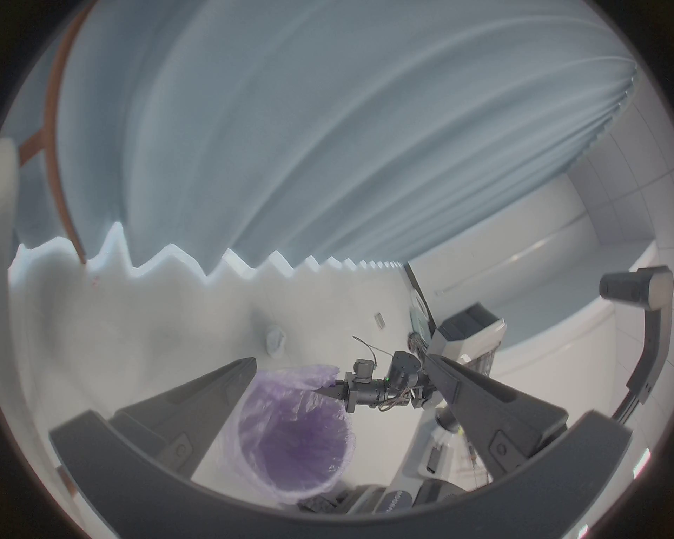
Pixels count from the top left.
Seen from the camera, the spot at pixel (x=209, y=238) lies at a depth of 37.6 cm.
The segment joining the spot at pixel (x=209, y=238) and the spot at pixel (x=353, y=183) has a length of 36.1 cm.
The spot at pixel (x=420, y=162) sits 45.4 cm from the camera.
The depth of the spot at pixel (x=422, y=221) is 101.5 cm.
